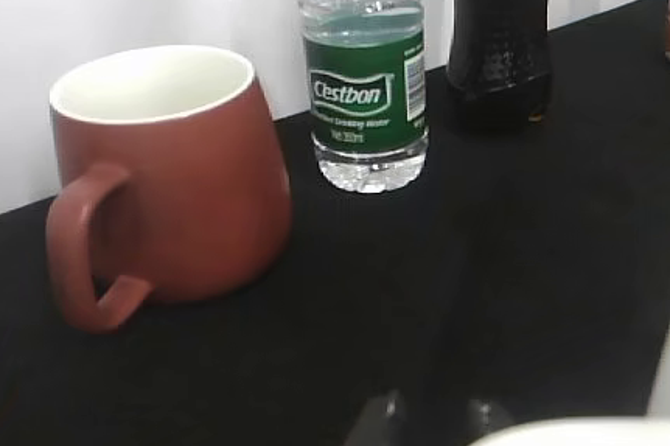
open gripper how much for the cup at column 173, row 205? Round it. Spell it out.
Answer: nine centimetres
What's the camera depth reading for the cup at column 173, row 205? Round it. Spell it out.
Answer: twenty-seven centimetres
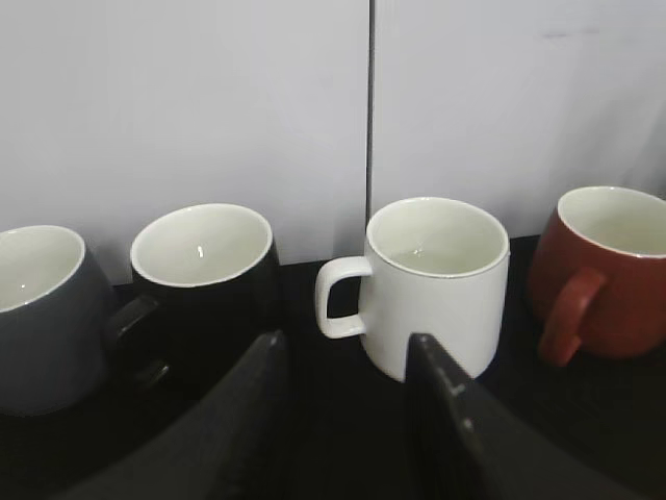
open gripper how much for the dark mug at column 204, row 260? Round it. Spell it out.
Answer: eight centimetres
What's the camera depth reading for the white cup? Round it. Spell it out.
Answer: twenty-six centimetres
